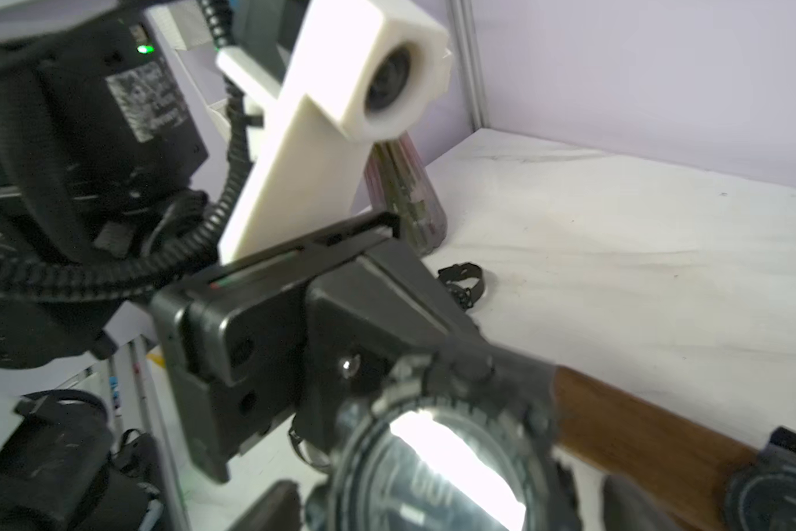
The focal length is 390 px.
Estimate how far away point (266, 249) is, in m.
0.119
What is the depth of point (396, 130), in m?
0.107
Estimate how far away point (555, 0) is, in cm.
60.8
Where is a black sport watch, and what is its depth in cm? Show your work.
Position in the image: (443, 508)
Opposite edges: (316, 487), (573, 487)
Span in pixels = 573 − 316 = 257 px
Real span ≈ 4.5 cm
Distance from the camera = focal length × real span / span in pixels = 390 × 4.5 / 257 = 6.8 cm
